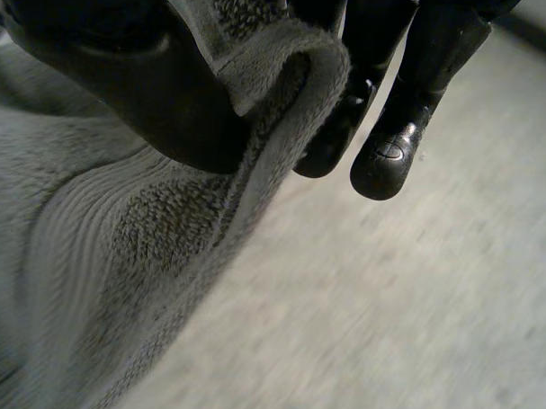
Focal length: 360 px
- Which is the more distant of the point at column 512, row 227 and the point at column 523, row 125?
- the point at column 523, row 125
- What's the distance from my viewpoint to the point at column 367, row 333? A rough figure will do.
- approx. 587 mm
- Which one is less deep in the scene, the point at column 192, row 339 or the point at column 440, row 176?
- the point at column 192, row 339
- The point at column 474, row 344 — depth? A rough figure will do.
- approx. 600 mm
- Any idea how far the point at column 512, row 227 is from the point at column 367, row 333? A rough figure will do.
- approx. 424 mm
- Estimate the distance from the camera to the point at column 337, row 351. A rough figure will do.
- approx. 565 mm
